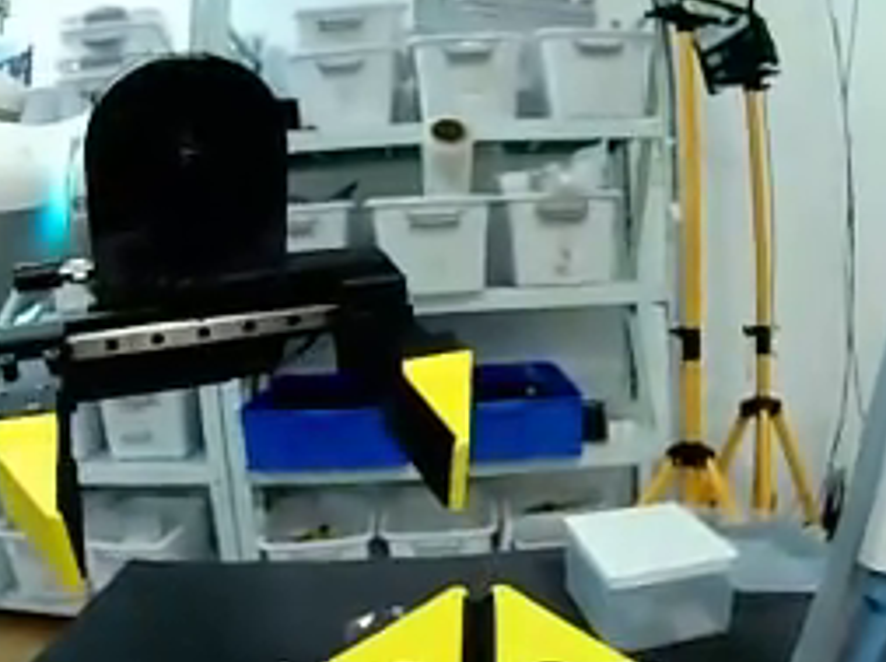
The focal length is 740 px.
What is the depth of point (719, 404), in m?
2.386
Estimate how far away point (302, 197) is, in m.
2.160
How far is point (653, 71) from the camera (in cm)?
179.7
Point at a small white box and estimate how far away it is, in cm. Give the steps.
Position in the image: (565, 229)
Opposite edges: (509, 239), (618, 239)
Span in pixels = 618 - 509 = 109 px
Real span ~ 27.3 cm
Distance from the camera = focal length * real span / span in pixels = 740 * 27.3 / 109 = 185.3 cm
